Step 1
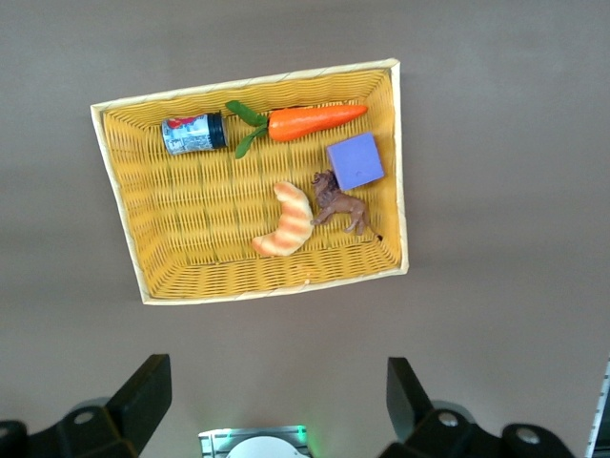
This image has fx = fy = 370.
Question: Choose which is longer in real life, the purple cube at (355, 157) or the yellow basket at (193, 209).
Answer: The yellow basket.

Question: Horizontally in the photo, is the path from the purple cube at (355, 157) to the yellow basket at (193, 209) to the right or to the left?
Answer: Left.

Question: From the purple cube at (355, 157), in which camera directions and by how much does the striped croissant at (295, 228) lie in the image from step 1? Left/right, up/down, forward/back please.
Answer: 3.1 inches left, then 3.7 inches down, then 1.7 inches forward.

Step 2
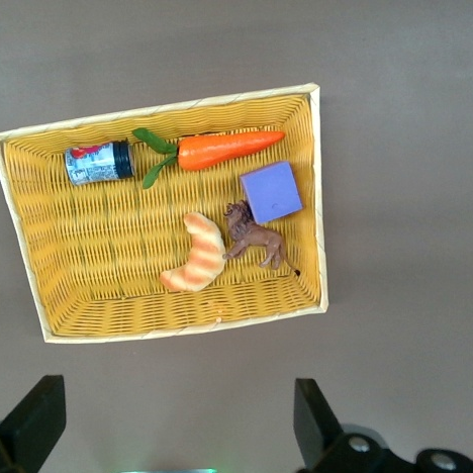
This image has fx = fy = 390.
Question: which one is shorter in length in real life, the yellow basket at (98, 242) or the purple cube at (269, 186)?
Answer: The purple cube.

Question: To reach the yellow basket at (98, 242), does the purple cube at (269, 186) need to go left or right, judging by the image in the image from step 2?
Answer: Left.

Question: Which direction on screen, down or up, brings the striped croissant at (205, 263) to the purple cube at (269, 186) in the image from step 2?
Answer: Up.

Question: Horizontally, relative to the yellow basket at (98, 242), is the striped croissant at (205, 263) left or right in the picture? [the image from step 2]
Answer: Right.

